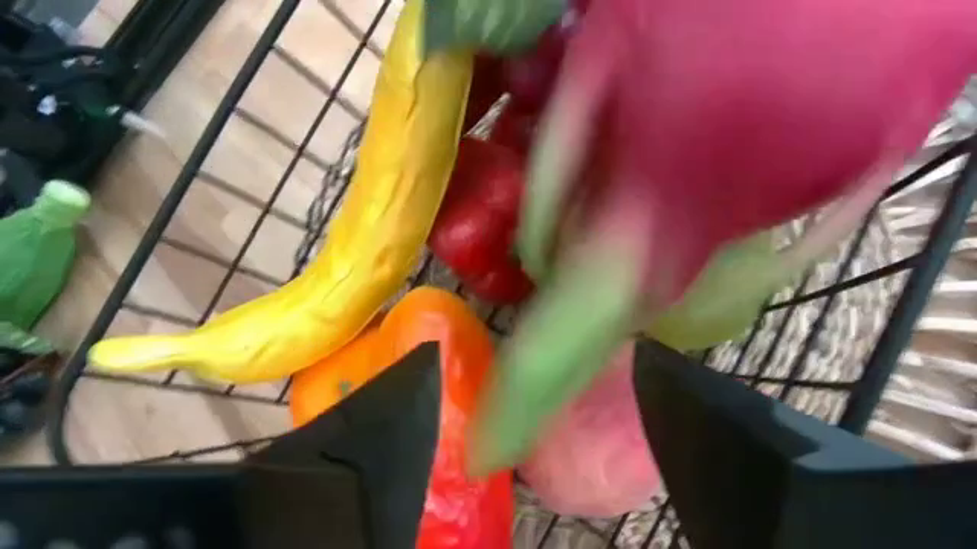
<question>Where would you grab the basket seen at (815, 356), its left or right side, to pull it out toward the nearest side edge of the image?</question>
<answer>right</answer>
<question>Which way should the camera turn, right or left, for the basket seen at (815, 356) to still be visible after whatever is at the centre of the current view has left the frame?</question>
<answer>right</answer>
